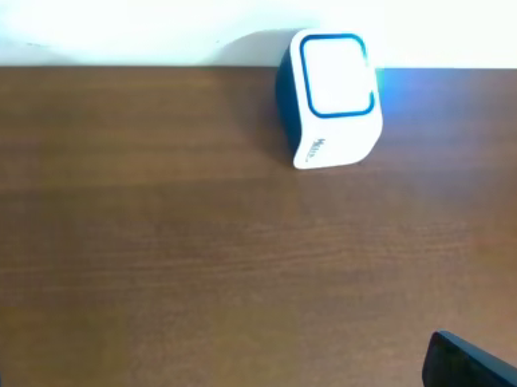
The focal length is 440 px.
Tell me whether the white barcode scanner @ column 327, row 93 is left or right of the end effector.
right

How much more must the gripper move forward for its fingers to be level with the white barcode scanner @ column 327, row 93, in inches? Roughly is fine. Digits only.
15

